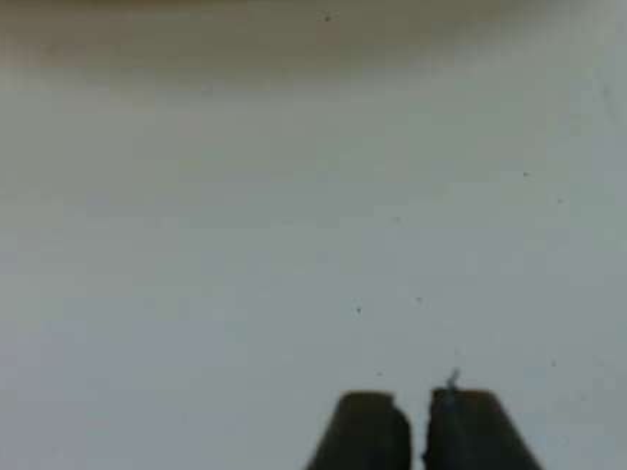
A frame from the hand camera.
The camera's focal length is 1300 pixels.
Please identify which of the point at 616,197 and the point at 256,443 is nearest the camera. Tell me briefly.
The point at 256,443 is in front.
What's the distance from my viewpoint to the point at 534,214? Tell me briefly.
Close to 33.6 cm.
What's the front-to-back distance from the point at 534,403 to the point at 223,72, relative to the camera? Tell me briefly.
9.3 cm more distance.
